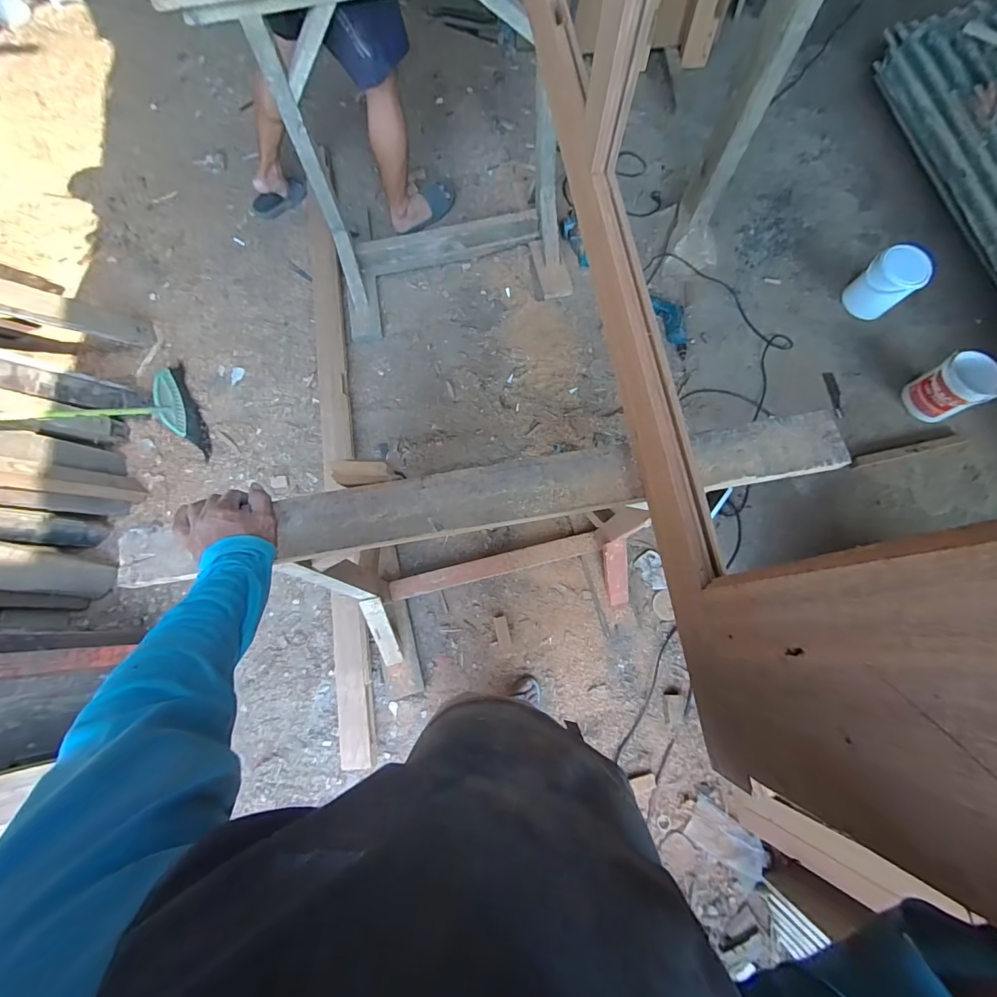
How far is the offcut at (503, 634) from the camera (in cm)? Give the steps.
Edges: (498, 614), (505, 650)
Actual span ≈ 11.4 cm
Span in pixels = √((505 - 498)² + (650 - 614)²) = 37 px
Focal length ≈ 450 px
Distance from the camera = focal length · actual span / span in pixels = 450 · 11.4 / 37 = 138.6 cm
